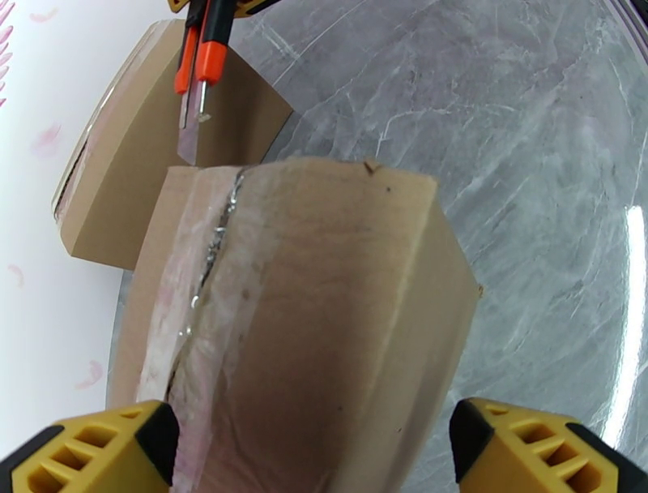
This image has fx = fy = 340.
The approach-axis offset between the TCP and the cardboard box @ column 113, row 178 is 19 cm.
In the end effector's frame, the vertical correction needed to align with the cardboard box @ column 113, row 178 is 3 cm up.
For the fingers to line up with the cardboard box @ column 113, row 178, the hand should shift 17 cm to the left.
